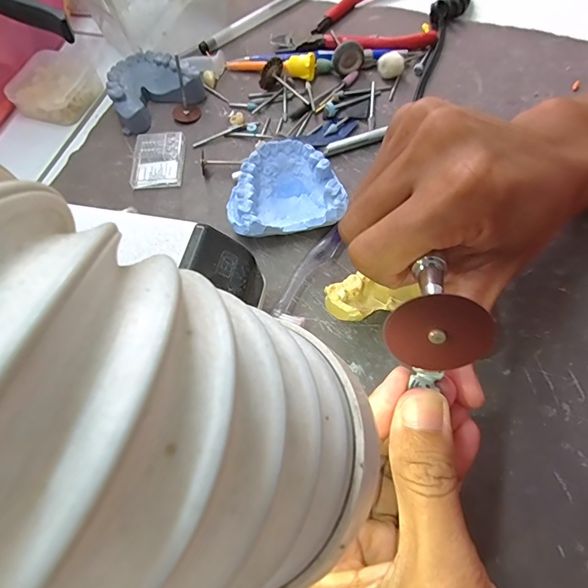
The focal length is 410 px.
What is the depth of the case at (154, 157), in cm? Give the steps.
Opposite edges: (157, 133), (157, 188)
Real span ≈ 3.9 cm
Span in pixels = 188 − 133 = 55 px
Depth = focal length × real span ÷ span in pixels = 410 × 3.9 ÷ 55 = 29.1 cm
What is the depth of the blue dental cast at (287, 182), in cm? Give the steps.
Opposite edges: (227, 202), (347, 201)
Real span ≈ 7.4 cm
Span in pixels = √((347 − 227)² + (202 − 201)²) = 120 px
Depth = focal length × real span ÷ span in pixels = 410 × 7.4 ÷ 120 = 25.3 cm
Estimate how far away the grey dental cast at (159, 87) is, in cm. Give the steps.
Opposite edges: (116, 112), (197, 70)
Real span ≈ 6.9 cm
Span in pixels = √((197 − 116)² + (112 − 70)²) = 91 px
Depth = focal length × real span ÷ span in pixels = 410 × 6.9 ÷ 91 = 31.1 cm
